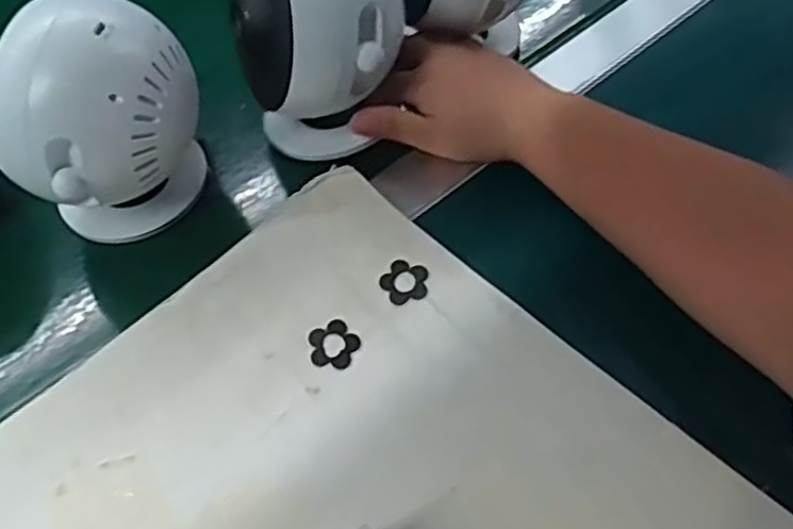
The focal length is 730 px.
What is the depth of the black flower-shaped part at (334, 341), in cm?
37.9
